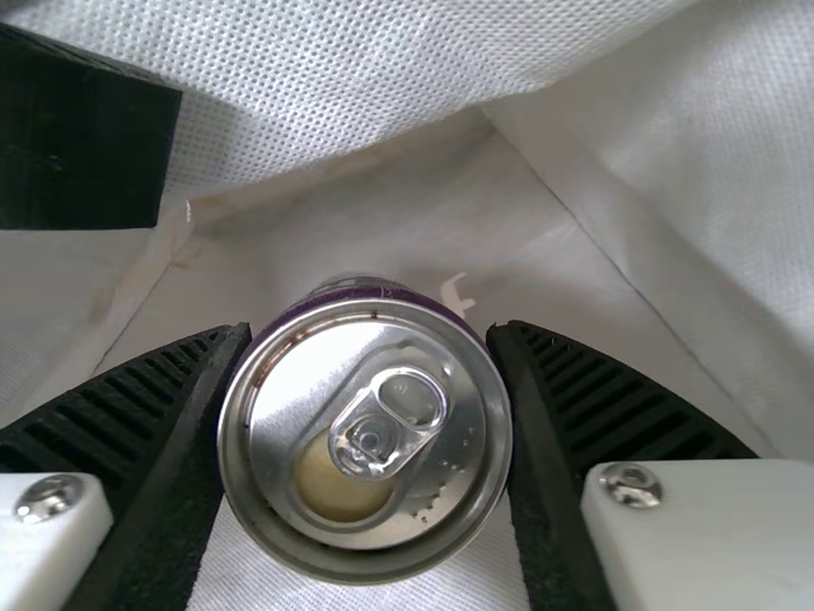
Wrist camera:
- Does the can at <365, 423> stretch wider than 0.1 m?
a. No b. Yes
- a
